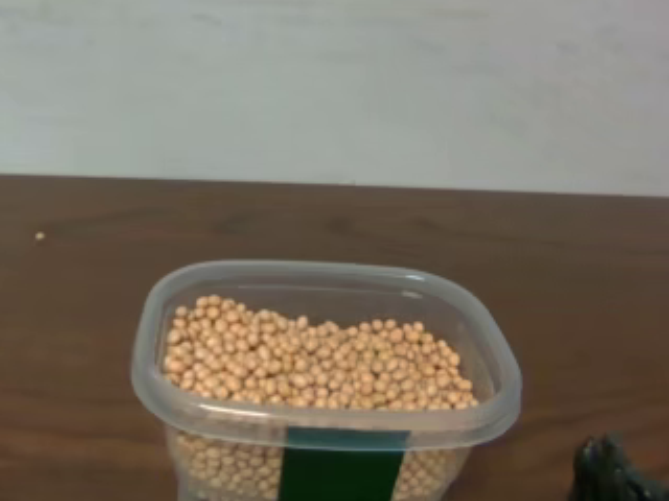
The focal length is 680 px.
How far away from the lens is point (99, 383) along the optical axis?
353 millimetres

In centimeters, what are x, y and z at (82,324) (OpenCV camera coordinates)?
(-15.5, 4.5, 39.8)

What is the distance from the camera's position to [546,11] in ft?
1.964

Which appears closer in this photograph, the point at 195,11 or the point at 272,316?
the point at 272,316

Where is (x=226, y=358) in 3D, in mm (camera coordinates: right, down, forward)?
(-48, 47, 295)

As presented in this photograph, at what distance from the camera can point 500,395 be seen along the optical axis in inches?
10.87

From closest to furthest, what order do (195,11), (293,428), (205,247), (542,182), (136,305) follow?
(293,428)
(136,305)
(205,247)
(195,11)
(542,182)

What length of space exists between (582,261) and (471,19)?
0.217m

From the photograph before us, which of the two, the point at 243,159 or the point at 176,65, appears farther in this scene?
the point at 243,159

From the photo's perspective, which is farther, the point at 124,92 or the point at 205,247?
the point at 124,92

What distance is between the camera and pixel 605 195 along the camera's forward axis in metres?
0.663

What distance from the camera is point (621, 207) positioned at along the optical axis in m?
0.638

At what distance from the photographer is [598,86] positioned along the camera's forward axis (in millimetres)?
637

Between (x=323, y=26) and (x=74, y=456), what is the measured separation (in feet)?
1.331

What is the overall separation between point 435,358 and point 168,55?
369 millimetres

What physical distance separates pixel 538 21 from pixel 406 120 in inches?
5.03

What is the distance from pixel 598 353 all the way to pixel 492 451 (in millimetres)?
123

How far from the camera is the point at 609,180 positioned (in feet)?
2.240

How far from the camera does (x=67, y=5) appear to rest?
1.732 feet

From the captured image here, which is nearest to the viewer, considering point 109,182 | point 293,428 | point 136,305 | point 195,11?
point 293,428

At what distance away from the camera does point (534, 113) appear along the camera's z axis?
0.640 m

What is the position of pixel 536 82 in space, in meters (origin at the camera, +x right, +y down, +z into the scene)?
(0.168, -0.144, 0.627)

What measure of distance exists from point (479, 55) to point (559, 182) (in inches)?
5.87
